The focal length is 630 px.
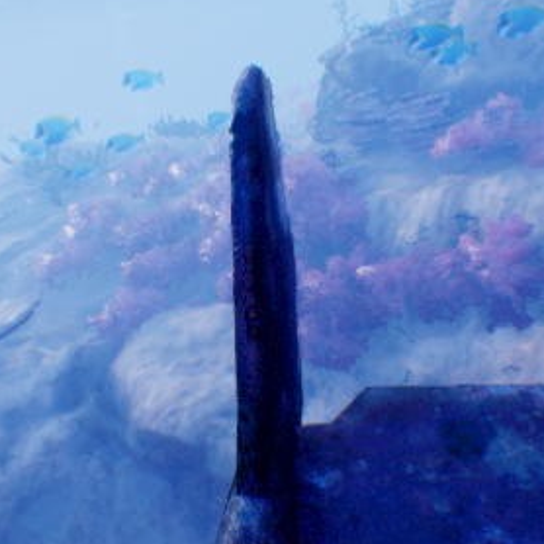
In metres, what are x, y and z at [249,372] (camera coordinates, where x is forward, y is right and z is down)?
(2.11, -0.08, 0.34)

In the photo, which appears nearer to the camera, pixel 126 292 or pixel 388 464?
pixel 388 464

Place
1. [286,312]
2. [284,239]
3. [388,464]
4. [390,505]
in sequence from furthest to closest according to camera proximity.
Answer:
[284,239], [286,312], [388,464], [390,505]

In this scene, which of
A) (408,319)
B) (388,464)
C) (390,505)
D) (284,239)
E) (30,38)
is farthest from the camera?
(30,38)

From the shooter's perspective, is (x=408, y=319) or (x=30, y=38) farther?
(x=30, y=38)

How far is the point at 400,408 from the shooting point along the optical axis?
2.65m

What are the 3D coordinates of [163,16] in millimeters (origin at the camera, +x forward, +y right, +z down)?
(69151, -12375, -28607)

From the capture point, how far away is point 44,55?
7710 centimetres

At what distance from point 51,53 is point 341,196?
75.9 m

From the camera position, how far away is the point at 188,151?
66.6 feet

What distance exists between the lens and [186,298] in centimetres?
1295

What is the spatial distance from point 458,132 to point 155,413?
6609 millimetres

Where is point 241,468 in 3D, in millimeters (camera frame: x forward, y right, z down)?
(2082, -108, 652)

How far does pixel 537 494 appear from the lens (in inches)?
85.9

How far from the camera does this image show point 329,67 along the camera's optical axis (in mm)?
15131

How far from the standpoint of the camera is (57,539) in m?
9.59

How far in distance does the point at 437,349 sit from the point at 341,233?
302 centimetres

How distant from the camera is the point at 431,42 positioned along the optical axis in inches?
321

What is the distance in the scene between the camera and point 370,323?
32.4 feet

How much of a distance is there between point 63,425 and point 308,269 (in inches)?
188

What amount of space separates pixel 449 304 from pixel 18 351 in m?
8.14

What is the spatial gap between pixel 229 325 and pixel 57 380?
317 centimetres

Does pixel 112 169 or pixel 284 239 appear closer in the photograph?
pixel 284 239
